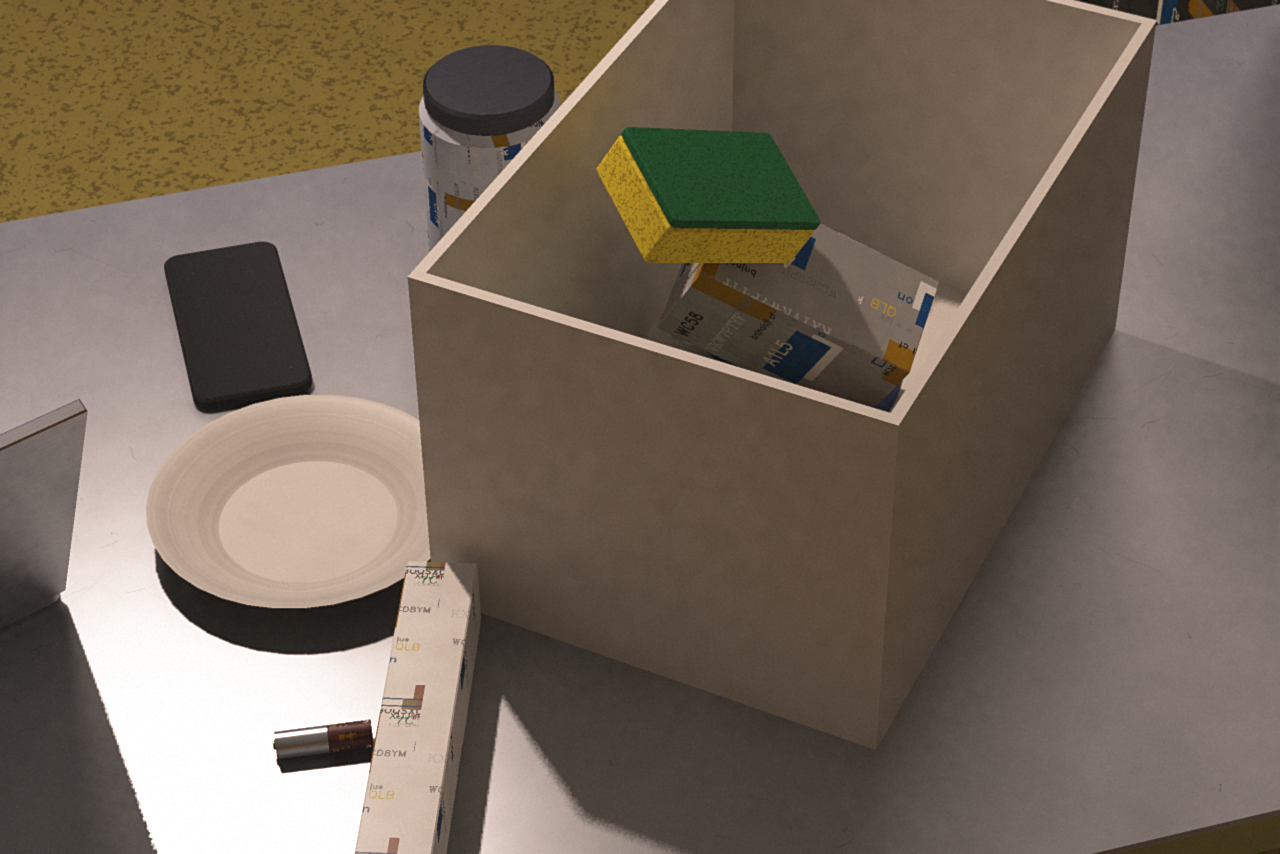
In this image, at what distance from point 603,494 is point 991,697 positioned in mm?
235

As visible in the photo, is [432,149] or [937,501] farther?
[432,149]

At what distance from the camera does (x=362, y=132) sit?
2.96 meters

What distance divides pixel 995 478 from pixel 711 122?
12.38 inches

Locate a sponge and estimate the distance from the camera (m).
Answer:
(707,196), 1.420 m

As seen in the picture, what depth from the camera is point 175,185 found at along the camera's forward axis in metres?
2.89

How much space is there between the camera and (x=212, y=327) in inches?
65.55

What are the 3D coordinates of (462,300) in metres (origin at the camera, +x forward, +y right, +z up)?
(1.348, -0.087, 0.062)

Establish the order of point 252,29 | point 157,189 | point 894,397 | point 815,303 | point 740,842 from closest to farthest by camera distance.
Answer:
point 740,842
point 815,303
point 894,397
point 157,189
point 252,29

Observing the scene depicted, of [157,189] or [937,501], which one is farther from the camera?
[157,189]

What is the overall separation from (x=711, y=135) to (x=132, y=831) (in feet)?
1.53

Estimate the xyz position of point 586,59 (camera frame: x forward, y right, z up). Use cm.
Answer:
(306.6, -6.0, 40.9)

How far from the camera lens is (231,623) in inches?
58.47

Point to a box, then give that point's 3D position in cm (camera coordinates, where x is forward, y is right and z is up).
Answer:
(808, 316), at (148.4, 9.1, 6.0)

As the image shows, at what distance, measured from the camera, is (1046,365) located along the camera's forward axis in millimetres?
1520

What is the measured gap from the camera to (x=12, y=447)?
1315 mm

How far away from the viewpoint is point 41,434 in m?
1.32

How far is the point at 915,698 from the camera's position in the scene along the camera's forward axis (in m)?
1.44

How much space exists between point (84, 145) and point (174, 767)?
65.08 inches
